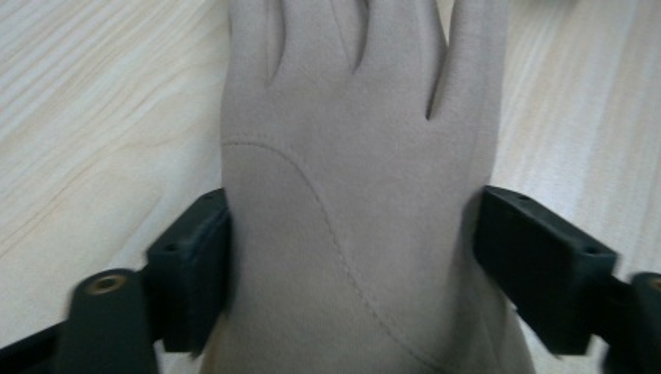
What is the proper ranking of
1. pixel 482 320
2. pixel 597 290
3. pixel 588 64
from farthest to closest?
pixel 588 64 → pixel 482 320 → pixel 597 290

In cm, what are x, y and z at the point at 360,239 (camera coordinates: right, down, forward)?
(0.7, 1.3, 8.4)

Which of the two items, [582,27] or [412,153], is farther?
[582,27]

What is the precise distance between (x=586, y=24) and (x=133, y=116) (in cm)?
19.1

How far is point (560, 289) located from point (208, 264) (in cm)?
7.2

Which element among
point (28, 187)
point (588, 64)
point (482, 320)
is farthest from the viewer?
point (588, 64)

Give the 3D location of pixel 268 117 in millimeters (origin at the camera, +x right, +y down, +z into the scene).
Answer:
(-18, -20, 97)

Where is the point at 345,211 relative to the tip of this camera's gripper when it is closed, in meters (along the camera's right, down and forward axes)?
(-0.006, -0.001, -0.028)

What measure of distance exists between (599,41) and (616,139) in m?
0.05

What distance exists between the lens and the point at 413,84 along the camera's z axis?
0.10 metres

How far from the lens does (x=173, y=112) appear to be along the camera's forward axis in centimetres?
12.4

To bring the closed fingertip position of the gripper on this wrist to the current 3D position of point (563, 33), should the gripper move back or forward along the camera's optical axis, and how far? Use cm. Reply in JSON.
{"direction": "forward", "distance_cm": 3.1}

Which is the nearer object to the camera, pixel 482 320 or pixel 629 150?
pixel 482 320

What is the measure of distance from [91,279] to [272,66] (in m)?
0.08

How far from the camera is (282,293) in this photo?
79 millimetres

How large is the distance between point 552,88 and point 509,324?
3.91 inches

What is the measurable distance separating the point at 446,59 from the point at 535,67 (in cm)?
5.3

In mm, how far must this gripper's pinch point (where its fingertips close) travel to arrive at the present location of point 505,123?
66

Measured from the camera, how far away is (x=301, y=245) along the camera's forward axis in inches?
3.26

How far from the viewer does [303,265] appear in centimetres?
8.1

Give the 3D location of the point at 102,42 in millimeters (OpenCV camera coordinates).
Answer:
(-92, -58, 135)

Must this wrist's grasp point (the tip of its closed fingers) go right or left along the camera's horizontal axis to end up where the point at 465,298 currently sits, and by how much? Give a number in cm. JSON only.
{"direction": "right", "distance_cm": 2.5}

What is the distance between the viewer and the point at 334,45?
106 millimetres

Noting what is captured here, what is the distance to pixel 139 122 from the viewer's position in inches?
4.83

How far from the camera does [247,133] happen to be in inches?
3.75

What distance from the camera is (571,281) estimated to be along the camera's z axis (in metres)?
0.06

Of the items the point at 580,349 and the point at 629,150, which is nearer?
the point at 580,349
